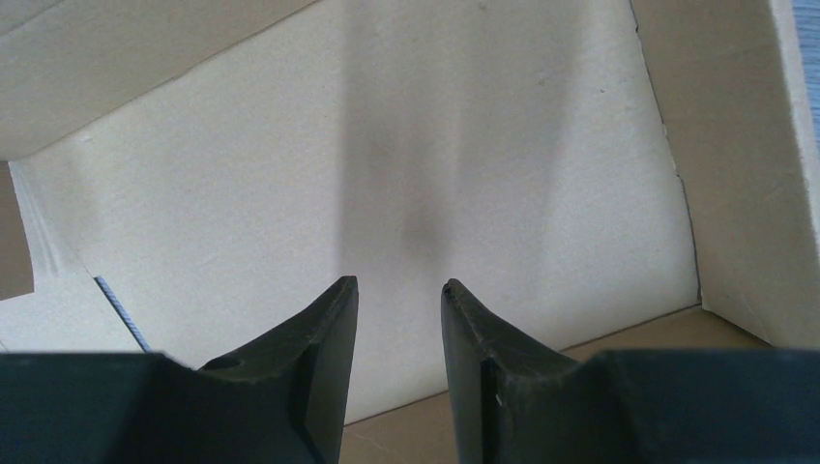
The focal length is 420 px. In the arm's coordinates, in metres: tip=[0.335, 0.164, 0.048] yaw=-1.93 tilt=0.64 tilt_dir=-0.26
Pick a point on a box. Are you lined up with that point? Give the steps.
Box: pixel (411, 144)
Spot straight below the gripper: (403, 258)
Gap right in the picture ≈ 0.003 m
Gap up in the picture ≈ 0.049 m
Picture right, in the arm's axes = (cos(yaw), sin(yaw)) = (cos(-1.93), sin(-1.93)) = (-0.352, -0.936)
Picture up, in the arm's axes = (-sin(yaw), cos(yaw)) = (0.936, -0.352)
Move = gap right * picture right + gap up * picture up = 0.003 * (-0.352, -0.936) + 0.049 * (0.936, -0.352) = (0.045, -0.020) m
Target = tip + move = (0.335, 0.164) + (0.045, -0.020) = (0.380, 0.144) m
Distance to move = sqrt(0.045^2 + (-0.020)^2) = 0.049 m
Lined up (within 0.02 m)? 0.049 >= 0.02, so no
